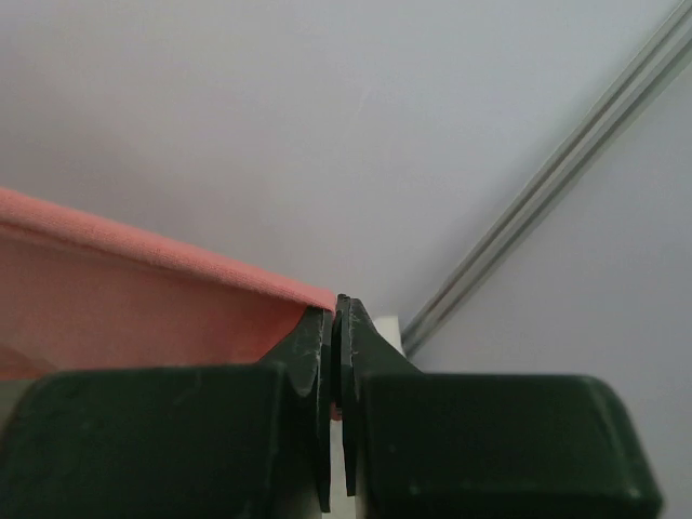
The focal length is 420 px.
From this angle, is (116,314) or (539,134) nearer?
(116,314)

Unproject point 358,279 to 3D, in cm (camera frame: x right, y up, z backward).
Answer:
(1.5, -2.9, -59.6)

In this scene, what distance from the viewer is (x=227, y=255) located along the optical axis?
53.9 cm

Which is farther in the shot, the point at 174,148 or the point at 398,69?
the point at 174,148

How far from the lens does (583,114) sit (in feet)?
1.507

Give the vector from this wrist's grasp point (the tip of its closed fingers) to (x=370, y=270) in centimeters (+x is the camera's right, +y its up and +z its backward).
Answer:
(3.4, 0.2, -43.7)

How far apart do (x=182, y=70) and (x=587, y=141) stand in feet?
1.373

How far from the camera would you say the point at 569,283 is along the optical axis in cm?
46.5

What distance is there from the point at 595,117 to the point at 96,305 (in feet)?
1.626

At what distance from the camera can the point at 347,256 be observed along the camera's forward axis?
0.564 meters

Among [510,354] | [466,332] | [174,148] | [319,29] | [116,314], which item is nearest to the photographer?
[116,314]

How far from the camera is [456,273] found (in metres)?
0.599

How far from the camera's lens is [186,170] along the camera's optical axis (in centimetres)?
45.1

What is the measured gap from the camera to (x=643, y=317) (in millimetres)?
384

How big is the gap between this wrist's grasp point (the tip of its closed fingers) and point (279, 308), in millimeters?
22

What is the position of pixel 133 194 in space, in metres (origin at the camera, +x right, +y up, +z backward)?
(-0.236, 0.072, -0.463)

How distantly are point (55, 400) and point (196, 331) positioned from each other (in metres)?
0.125

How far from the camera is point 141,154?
433 millimetres

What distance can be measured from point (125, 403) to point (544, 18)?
0.471m

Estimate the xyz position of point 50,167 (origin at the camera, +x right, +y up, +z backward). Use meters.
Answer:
(-0.306, 0.095, -0.431)

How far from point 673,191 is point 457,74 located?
0.751 feet

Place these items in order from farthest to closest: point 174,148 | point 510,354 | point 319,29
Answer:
point 510,354
point 174,148
point 319,29

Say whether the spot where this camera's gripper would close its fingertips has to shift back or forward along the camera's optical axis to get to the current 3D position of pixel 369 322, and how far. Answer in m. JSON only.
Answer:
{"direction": "back", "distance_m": 0.033}

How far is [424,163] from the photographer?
479mm

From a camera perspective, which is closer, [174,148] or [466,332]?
[174,148]

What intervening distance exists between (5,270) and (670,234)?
1.555 ft

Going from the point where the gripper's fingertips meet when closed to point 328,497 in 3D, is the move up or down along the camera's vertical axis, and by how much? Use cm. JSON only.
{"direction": "down", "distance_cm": 2.7}
